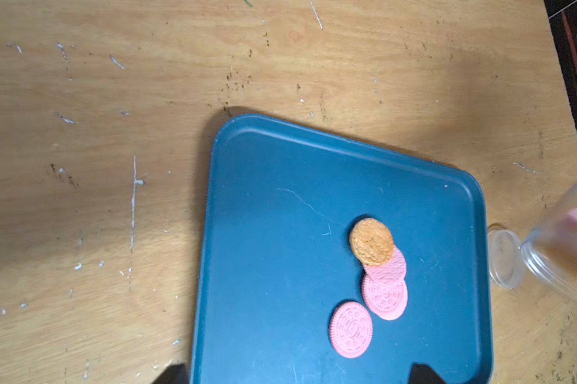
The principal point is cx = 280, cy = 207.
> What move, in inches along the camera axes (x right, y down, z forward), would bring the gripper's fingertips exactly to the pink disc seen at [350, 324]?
(1.9, 1.5, 6.1)
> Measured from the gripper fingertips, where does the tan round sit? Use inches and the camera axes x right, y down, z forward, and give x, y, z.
(2.8, -1.2, 6.6)
